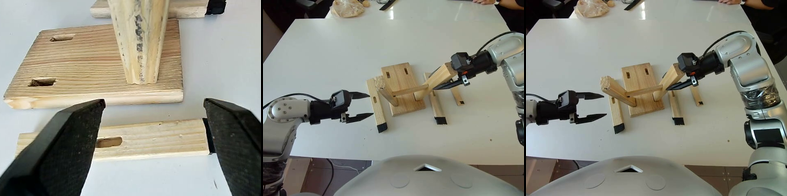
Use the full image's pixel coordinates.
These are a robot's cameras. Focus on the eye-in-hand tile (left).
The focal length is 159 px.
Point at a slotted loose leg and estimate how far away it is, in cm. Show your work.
Location: (134, 140)
Edge pixels: (149, 123), (151, 156)
Apparent size = √((151 − 149)² + (156 − 123)²) = 33 px
Real size ≈ 3.3 cm
Depth = focal length × real size ÷ apparent size = 159 × 3.3 ÷ 33 = 15.9 cm
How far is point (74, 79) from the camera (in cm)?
20.7
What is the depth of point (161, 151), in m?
0.15
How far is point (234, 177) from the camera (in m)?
0.07
